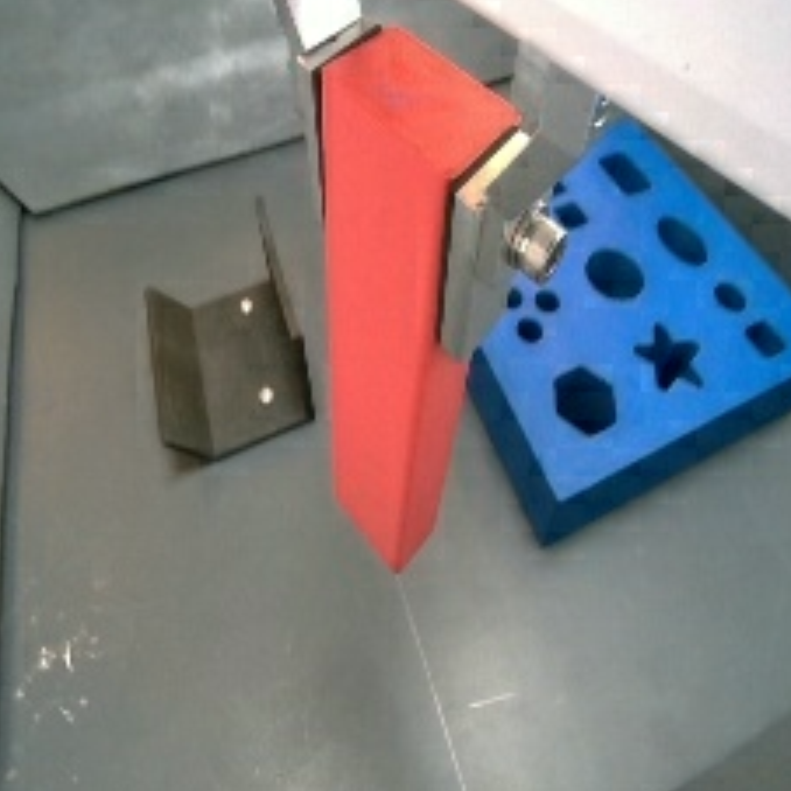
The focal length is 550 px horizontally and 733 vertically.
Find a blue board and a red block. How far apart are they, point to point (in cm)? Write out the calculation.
Blue board: pixel (659, 337), depth ≈ 39.2 cm
Red block: pixel (404, 124), depth ≈ 11.4 cm
Offset across the image ≈ 19.9 cm
Depth offset = 39.2 − 11.4 = 27.8 cm
Distance = √(offset across the image² + depth offset²) = √(19.9² + 27.8²) = 34.2 cm
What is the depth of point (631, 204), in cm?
45.0
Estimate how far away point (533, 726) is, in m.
0.313
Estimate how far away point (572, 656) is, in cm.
33.1
